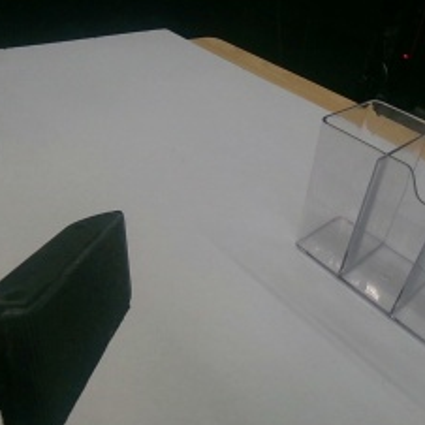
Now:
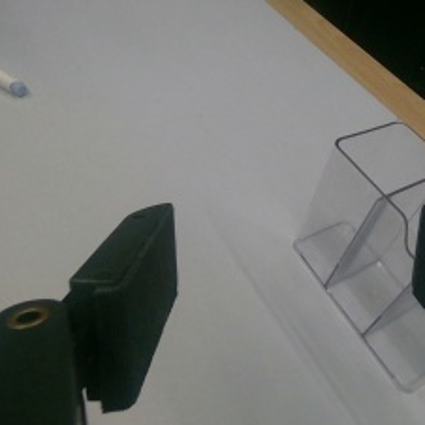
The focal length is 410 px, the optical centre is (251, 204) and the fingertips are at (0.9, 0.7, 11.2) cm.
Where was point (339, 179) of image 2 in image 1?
[333, 156]
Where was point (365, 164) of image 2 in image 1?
[358, 131]
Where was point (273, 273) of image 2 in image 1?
[284, 274]
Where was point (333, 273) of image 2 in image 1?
[344, 263]
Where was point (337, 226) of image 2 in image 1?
[334, 222]
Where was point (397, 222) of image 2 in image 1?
[403, 173]
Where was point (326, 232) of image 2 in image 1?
[325, 228]
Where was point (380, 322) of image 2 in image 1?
[403, 298]
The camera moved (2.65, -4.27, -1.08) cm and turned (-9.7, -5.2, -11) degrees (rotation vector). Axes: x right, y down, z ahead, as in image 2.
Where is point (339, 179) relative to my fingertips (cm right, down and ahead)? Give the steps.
Match in image 1: (333, 156)
Lens distortion: small
Corrected for the turn = (333, 156) rotated by (9.7, 5.2, 11) degrees = (391, 103)
Shift in y = 103 - 179 = -76 px
Pixels from centre = 103 - 204 = -101 px
Depth = (focal length × move down - pixels from centre × move ahead) / shift = (410 × (-4.27) - (-101) × (-1.08)) / (-76) = (-1750.7 - 109.08) / (-76) = -1859.78 / (-76) = 24.5 cm
Right of the camera = (x - centre x) × depth / focal length = (339 - 251) × 24.5 / 410 = 5.3 cm
Down from the camera = (y - centre y) × depth / focal length = (179 - 204) × 24.5 / 410 = -1.5 cm
Offset = (right, down, depth) - fingertips = (5.3, -1.5, 24.5) - (0.9, 0.7, 11.2) = (4.4, -2.2, 13.3) cm
Between the fingers? no
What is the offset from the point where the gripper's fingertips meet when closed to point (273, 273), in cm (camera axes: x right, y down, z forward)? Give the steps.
Match in image 1: (284, 274)
Lens distortion: small
Corrected for the turn = (284, 274) rotated by (9.7, 5.2, 11) degrees = (314, 213)
Shift in y = 213 - 273 = -60 px
Pixels from centre = 213 - 204 = 9 px
Depth = (focal length × move down - pixels from centre × move ahead) / shift = (410 × (-4.27) - 9 × (-1.08)) / (-60) = (-1750.7 - (-9.72)) / (-60) = -1740.98 / (-60) = 29.0 cm
Right of the camera = (x - centre x) × depth / focal length = (273 - 251) × 29.0 / 410 = 1.6 cm
Down from the camera = (y - centre y) × depth / focal length = (273 - 204) × 29.0 / 410 = 4.9 cm
Offset = (right, down, depth) - fingertips = (1.6, 4.9, 29.0) - (0.9, 0.7, 11.2) = (0.7, 4.2, 17.8) cm
Between the fingers? no
